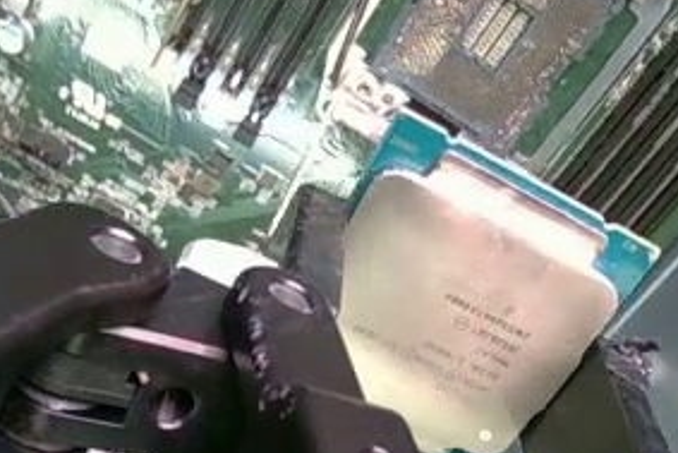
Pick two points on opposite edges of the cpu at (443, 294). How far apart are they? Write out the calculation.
True size ≈ 4.3 cm
Edge pixels: (342, 235), (572, 369)
Size in the image = √((572 - 342)² + (369 - 235)²) = 266 px
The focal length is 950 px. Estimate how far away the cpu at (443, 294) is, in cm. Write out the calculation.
Distance = focal length · true size / size in the image = 950 · 4.3 / 266 = 15.4 cm
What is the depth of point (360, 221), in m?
0.146
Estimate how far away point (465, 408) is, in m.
0.158
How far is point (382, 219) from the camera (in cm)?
14.5
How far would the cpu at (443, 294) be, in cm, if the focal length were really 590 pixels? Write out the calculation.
Distance = focal length · true size / size in the image = 590 · 4.3 / 266 = 9.5 cm
